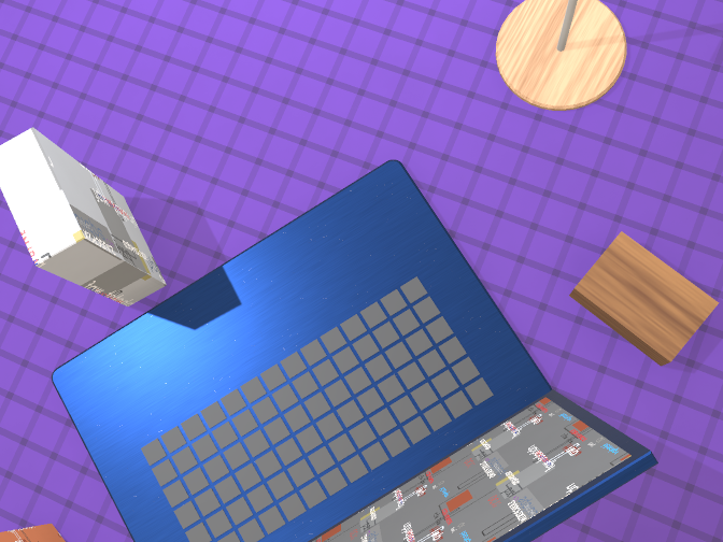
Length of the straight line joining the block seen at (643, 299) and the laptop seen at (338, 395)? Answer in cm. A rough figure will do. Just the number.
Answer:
24
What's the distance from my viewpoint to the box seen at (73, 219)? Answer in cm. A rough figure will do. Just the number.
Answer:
59
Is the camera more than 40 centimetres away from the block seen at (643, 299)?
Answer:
Yep.
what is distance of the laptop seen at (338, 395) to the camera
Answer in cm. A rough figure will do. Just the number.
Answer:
71
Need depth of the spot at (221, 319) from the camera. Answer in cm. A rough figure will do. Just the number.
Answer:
73
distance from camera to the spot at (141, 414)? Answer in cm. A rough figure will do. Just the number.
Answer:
72
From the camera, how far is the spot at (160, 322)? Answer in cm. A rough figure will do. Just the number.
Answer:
74
